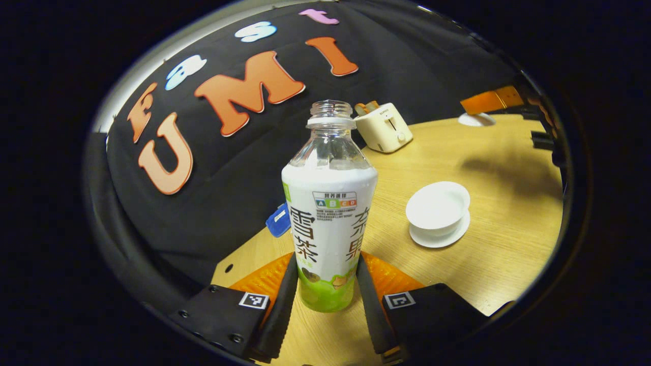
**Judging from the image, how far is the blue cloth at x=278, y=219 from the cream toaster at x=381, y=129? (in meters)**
About 0.428 meters

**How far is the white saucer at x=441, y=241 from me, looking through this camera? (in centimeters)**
About 13.1 centimeters

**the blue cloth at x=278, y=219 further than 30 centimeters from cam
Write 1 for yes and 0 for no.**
1

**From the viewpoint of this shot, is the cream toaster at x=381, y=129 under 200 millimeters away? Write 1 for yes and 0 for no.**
0

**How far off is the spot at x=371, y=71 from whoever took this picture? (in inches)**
About 18.6 inches

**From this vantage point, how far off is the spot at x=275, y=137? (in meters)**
About 0.450 meters

